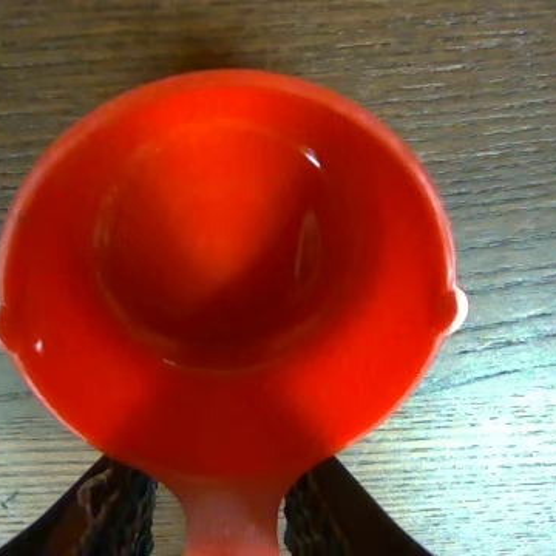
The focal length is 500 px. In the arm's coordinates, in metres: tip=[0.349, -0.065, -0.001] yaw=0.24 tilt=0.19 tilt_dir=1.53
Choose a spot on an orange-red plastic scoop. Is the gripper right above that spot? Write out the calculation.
Orange-red plastic scoop: at (224, 314)
Going straight down, the gripper lands at: (226, 456)
Gap right in the picture ~ 0.000 m
Gap up in the picture ~ 0.027 m
Picture right, in the arm's axes = (cos(yaw), sin(yaw)) = (cos(0.24), sin(0.24)) = (0.971, 0.238)
Picture up, in the arm's axes = (-sin(yaw), cos(yaw)) = (-0.238, 0.971)
Move = gap right * picture right + gap up * picture up = 0.000 * (0.971, 0.238) + 0.027 * (-0.238, 0.971) = (-0.006, 0.026) m
Goal = tip + move = (0.349, -0.065) + (-0.006, 0.026) = (0.343, -0.039) m
Length of the move = sqrt((-0.006)**2 + 0.026**2) = 0.027 m
Lined up (within 0.02 m)? 0.027 >= 0.02, so no
